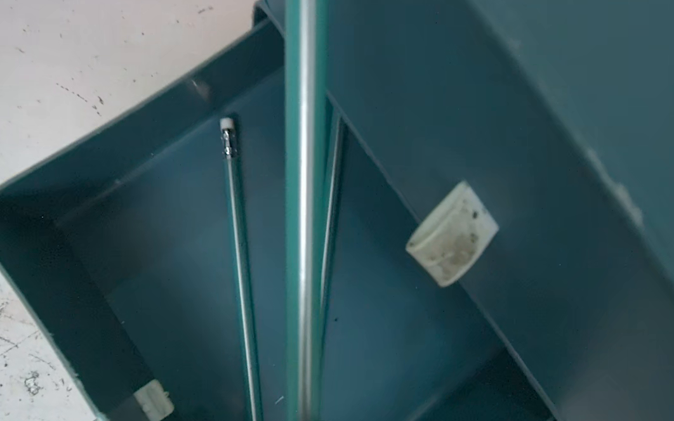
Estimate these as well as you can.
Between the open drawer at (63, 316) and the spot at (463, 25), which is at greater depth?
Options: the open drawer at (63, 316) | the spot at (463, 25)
the open drawer at (63, 316)
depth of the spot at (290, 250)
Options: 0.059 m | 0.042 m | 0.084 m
0.084 m
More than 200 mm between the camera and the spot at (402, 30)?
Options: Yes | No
No
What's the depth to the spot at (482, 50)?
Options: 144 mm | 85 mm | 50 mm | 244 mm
85 mm
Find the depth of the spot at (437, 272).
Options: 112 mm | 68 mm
112 mm
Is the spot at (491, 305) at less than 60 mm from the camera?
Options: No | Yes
No
